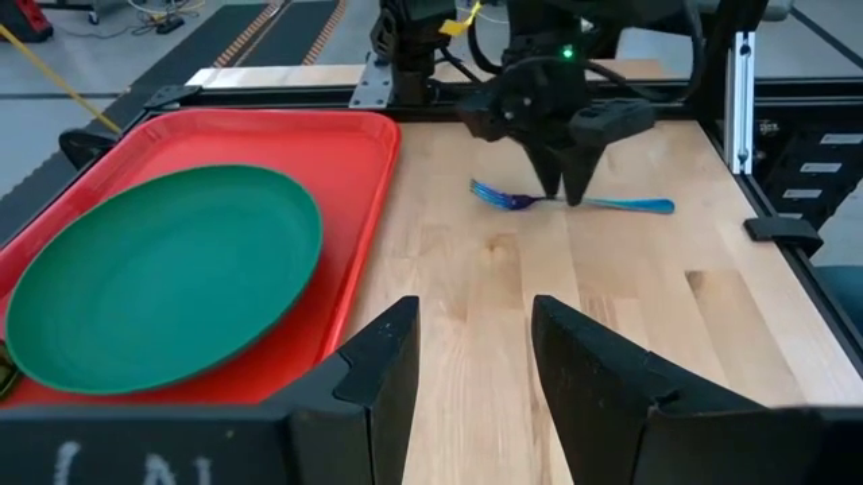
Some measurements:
Should the end effector go left or right so it's aligned with the blue handle? Tell me briefly. Going by the photo, right.
sideways offset the fork vs gripper
Tell me briefly. Estimate: 0.060 m right.
how far forward along the tool axis is the fork relative to the finger tips
Tell me briefly. It's 0.340 m.
